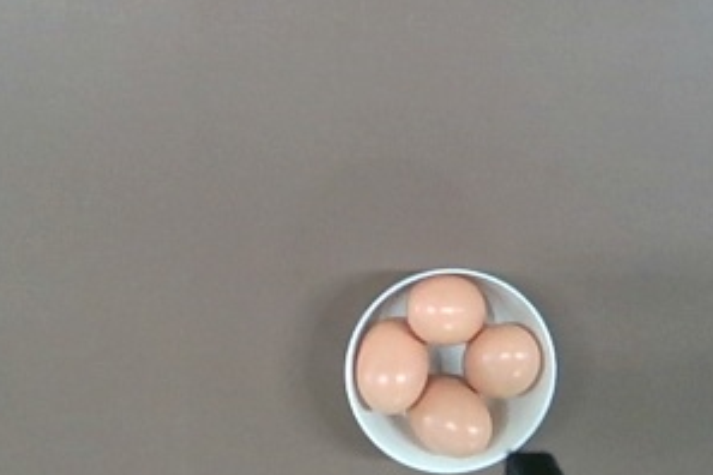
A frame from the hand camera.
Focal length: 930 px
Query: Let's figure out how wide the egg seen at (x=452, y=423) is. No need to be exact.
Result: 2 inches
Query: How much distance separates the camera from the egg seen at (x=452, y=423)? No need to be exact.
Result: 21 inches
